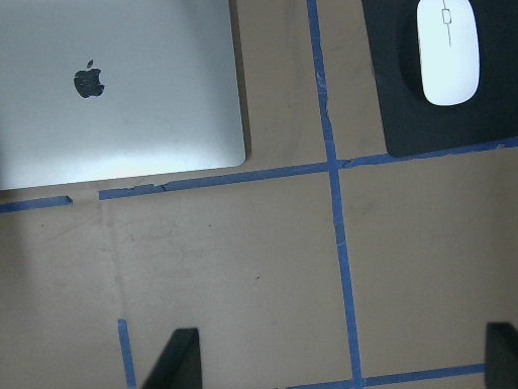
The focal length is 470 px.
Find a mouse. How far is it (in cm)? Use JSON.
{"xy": [447, 34], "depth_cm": 46.3}
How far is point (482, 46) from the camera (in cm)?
48.6
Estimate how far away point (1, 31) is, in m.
0.48
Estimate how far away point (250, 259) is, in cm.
50.3
